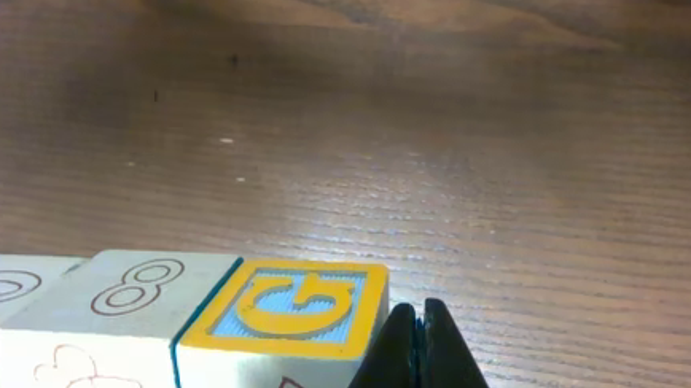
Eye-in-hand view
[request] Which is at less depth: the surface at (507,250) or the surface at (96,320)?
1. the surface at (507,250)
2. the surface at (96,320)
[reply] 2.
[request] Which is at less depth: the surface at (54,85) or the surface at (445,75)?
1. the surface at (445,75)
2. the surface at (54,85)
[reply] 1.
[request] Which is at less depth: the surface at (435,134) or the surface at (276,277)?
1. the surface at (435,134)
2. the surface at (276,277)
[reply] 2.
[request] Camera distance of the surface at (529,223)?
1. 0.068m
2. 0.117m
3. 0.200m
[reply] 3.
